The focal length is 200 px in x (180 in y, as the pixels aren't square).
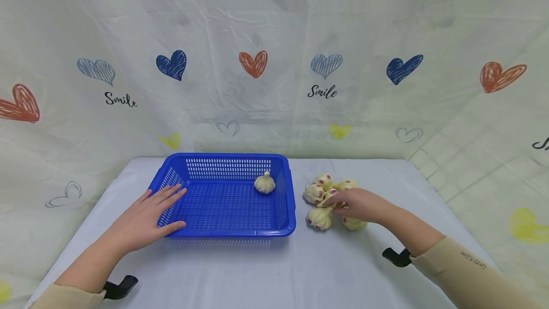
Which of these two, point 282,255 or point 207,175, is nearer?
point 282,255

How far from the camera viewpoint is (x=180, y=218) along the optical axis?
1.780ft

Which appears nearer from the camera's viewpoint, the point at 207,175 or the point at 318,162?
the point at 207,175

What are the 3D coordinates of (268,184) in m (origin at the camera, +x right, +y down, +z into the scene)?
(0.001, 0.094, 0.576)

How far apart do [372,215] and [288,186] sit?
195 mm

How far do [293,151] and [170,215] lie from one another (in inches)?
18.90

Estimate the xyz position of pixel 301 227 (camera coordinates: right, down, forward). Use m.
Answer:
(0.087, 0.211, 0.526)

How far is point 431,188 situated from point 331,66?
52.4 centimetres

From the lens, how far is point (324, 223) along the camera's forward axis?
0.494 meters

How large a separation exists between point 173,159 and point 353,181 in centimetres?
52.4

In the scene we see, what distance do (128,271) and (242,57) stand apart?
62.1 cm

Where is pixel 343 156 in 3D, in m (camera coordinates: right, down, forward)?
(0.296, 0.007, 0.789)

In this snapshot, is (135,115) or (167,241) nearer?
(167,241)

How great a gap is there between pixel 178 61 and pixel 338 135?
557 mm

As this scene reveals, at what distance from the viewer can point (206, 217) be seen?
544mm

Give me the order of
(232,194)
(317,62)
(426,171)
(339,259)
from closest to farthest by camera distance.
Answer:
(339,259) → (317,62) → (232,194) → (426,171)

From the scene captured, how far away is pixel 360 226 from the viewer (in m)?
0.506

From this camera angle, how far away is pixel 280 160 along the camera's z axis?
1.877ft

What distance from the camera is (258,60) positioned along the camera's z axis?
539 millimetres

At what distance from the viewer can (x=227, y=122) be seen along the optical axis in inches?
27.26

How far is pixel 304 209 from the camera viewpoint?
568 mm

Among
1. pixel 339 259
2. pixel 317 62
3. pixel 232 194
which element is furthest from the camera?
pixel 232 194

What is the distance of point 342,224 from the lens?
0.530 meters
